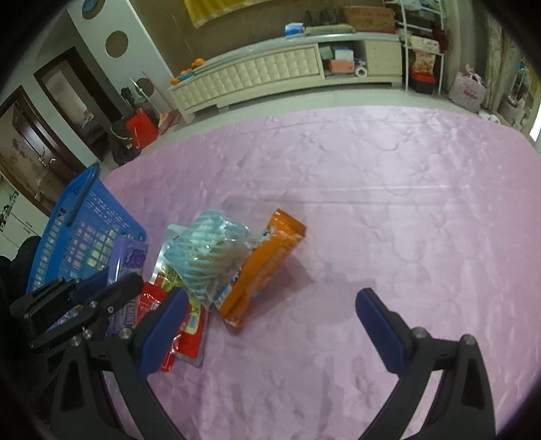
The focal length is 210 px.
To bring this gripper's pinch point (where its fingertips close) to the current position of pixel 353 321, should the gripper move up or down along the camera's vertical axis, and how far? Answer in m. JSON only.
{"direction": "down", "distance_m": 0.035}

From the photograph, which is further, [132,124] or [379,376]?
[132,124]

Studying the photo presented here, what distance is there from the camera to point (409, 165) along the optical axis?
196 mm

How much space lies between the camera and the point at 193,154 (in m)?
0.332

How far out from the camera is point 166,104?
1.551m

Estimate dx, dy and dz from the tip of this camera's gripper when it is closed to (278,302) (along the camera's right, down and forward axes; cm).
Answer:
(0.5, 2.5, 3.9)

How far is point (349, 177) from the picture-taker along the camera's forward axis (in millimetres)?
212

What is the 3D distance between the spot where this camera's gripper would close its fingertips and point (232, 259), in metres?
0.054

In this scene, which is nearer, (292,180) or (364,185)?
(364,185)

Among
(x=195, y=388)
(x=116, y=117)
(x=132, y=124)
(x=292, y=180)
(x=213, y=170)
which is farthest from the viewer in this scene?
(x=116, y=117)

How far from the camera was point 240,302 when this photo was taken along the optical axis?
159 mm

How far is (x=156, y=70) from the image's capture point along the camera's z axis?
1219 mm

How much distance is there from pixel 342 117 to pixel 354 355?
1.005ft

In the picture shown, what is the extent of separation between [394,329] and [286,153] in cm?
24.1

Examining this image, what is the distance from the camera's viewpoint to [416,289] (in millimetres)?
136

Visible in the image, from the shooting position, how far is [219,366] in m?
0.151

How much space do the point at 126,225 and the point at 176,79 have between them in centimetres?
154.6

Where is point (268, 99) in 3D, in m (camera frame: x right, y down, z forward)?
(-0.017, -0.922, 1.252)

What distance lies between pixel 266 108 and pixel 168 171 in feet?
3.648

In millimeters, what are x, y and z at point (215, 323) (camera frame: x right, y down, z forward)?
(-52, 87, 174)

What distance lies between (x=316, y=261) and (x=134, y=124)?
1.954m

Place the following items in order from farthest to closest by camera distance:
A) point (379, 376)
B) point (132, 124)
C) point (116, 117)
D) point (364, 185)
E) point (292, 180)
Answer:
point (116, 117), point (132, 124), point (292, 180), point (364, 185), point (379, 376)

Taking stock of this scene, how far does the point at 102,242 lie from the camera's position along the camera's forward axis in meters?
0.181

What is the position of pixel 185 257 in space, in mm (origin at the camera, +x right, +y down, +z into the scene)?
(-77, 25, 174)

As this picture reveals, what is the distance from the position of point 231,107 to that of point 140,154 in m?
0.932

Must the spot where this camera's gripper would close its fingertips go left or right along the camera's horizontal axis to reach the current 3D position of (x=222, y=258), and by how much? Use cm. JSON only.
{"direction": "left", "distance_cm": 4.2}

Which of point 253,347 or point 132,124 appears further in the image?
point 132,124
